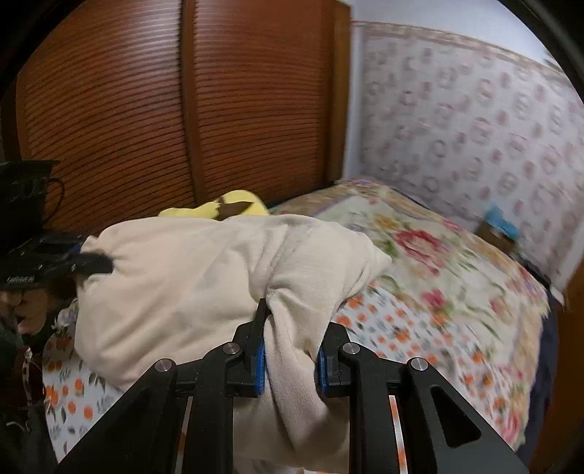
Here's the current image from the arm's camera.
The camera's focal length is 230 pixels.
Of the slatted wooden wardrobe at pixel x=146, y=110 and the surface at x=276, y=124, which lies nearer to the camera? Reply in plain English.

Looking at the slatted wooden wardrobe at pixel x=146, y=110 and the surface at x=276, y=124, what sits nearer the lens is the slatted wooden wardrobe at pixel x=146, y=110.

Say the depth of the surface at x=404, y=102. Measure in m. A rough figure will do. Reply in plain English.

The surface at x=404, y=102 has a depth from the camera of 1.33 m.

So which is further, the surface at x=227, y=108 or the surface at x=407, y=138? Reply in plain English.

Looking at the surface at x=227, y=108 and the surface at x=407, y=138, the one further back is the surface at x=407, y=138.

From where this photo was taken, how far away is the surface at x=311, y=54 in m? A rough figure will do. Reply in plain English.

The camera is separated from the surface at x=311, y=54 by 0.89 m.

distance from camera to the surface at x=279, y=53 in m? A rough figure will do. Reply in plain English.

Relative to the camera, the surface at x=279, y=53 sits at a depth of 0.78 m.

